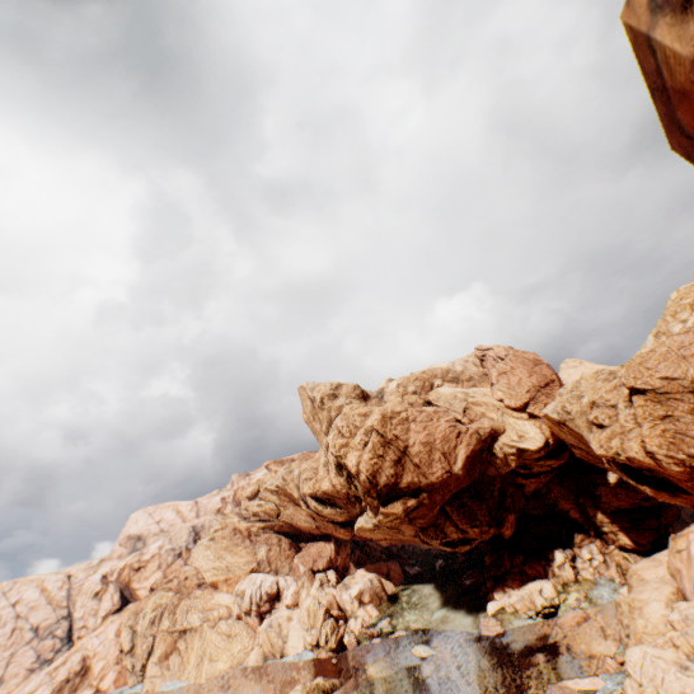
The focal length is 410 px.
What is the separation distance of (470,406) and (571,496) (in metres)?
23.6

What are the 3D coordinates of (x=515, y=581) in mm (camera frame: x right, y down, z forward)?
(26156, 36259, 66543)

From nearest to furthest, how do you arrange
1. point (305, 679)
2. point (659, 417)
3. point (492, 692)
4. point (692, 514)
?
1. point (659, 417)
2. point (492, 692)
3. point (305, 679)
4. point (692, 514)

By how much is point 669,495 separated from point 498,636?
3266 centimetres

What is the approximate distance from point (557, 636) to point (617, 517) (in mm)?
24123

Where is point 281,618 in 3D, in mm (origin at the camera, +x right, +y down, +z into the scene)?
(-12593, 51336, 79760)

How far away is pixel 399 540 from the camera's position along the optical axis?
81878 millimetres

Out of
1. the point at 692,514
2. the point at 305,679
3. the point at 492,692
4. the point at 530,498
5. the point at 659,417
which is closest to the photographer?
the point at 659,417

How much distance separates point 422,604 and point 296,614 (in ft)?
78.6

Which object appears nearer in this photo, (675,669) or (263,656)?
(675,669)

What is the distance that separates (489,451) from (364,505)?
93.4 feet

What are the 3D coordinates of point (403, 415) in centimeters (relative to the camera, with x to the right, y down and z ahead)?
(854, 1009, 6300)

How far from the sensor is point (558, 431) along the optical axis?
201 feet

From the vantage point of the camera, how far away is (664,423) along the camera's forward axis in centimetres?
3817

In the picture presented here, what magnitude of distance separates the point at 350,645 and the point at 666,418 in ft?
201

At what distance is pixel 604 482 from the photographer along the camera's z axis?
7028cm

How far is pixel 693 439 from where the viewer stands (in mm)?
36413

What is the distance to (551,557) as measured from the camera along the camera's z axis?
67.7m

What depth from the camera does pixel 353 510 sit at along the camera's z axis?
8057cm

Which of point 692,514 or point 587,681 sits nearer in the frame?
point 587,681

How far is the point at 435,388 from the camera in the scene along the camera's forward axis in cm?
7519

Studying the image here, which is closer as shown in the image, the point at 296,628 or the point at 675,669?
the point at 675,669

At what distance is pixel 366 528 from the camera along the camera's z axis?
7943cm
